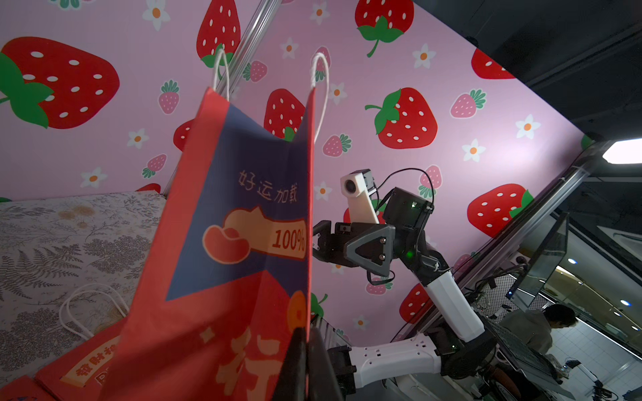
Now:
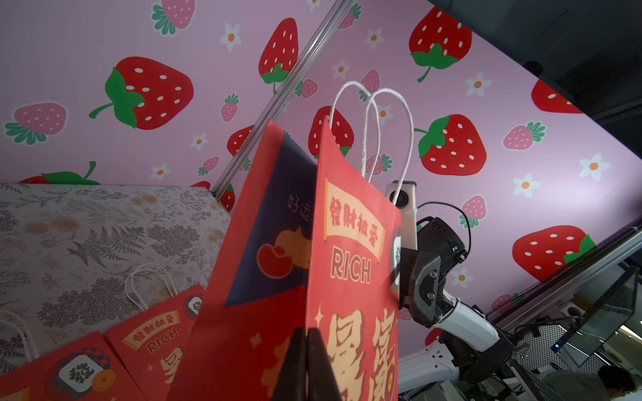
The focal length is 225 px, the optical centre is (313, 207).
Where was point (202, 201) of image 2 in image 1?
[152, 206]
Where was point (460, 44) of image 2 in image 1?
[404, 16]
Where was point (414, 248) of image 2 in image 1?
[375, 222]
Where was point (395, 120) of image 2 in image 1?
[349, 98]
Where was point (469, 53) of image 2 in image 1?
[413, 25]
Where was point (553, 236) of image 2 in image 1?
[499, 195]
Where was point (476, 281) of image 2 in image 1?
[439, 246]
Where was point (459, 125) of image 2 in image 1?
[411, 98]
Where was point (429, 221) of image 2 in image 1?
[394, 192]
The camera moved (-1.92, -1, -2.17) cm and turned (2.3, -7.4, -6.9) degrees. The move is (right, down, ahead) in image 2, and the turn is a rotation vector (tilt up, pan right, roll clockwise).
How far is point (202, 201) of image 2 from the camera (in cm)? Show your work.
In image 1: (152, 206)
Lens distortion: small
Without the rotation = (152, 206) rotated by (-2.3, 7.4, 6.9) degrees = (193, 199)
Disparity in x = 193 − 202 = -9 px, too small to triangulate
Depth ≈ 80.9 cm
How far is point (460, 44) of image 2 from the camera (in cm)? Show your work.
In image 1: (404, 16)
Lens distortion: small, but non-square pixels can throw off triangulation
Depth ≈ 61.6 cm
